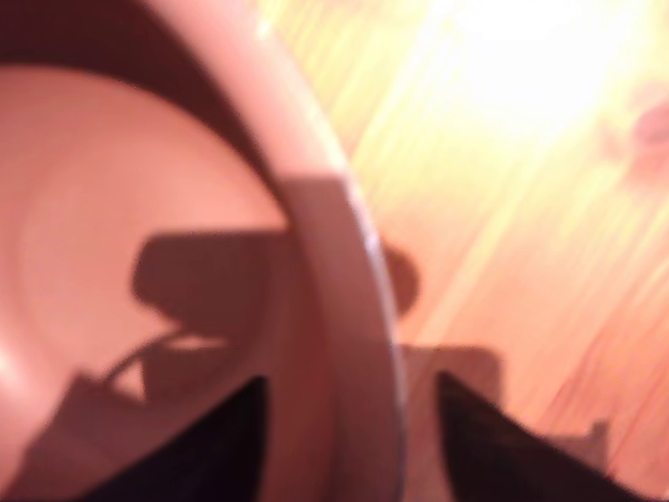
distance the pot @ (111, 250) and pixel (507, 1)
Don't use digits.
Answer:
One hundred forty-two millimetres.
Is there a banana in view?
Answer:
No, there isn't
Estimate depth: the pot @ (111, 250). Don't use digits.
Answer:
One hundred seventy-six millimetres.
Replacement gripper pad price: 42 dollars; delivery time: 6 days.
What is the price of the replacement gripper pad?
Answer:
The replacement gripper pad costs 42 dollars.
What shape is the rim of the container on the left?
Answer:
Curved, like a circle
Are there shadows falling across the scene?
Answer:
Yes, there are
